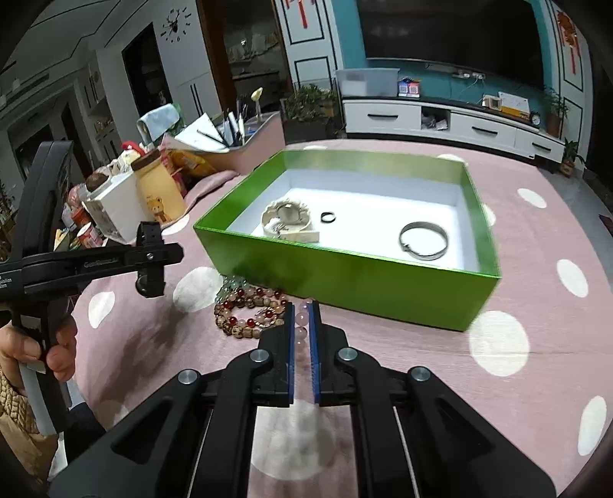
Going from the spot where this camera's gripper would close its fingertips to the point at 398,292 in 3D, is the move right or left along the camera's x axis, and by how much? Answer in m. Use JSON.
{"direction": "right", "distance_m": 0.070}

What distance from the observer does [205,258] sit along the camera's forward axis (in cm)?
30.0

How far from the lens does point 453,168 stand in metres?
0.253

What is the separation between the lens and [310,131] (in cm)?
165.3

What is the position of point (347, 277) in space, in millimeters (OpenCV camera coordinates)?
(34, 22, 177)

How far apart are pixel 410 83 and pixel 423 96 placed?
0.682 feet

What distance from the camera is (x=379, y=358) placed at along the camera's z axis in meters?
0.169

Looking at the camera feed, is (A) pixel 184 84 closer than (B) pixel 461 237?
No

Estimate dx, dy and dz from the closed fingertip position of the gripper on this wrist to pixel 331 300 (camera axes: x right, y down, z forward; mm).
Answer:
(25, 10, 78)

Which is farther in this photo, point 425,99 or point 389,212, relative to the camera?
point 425,99

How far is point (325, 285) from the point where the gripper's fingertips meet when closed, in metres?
0.070

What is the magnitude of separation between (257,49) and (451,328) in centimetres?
447.4

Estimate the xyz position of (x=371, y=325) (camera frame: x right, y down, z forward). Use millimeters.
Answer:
(60, 67, 193)

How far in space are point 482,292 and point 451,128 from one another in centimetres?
183.2

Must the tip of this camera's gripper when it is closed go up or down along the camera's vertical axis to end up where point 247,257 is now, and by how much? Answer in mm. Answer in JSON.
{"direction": "up", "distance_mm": 28}

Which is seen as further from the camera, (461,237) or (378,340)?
(461,237)

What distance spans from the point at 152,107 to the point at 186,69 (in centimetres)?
142.7

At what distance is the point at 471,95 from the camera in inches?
50.58

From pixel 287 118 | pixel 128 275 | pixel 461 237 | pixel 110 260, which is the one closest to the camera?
pixel 110 260

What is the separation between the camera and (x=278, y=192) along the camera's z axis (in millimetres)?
363

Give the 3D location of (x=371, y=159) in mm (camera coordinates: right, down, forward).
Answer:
(95, -123, 302)

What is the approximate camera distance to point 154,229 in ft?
0.616

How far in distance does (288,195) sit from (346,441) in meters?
0.345

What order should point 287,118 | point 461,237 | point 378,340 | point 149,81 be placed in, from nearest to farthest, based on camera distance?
point 378,340
point 461,237
point 287,118
point 149,81

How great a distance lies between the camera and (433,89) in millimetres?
1419

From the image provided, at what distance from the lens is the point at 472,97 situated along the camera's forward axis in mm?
1290

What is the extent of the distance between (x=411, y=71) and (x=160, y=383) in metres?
2.263
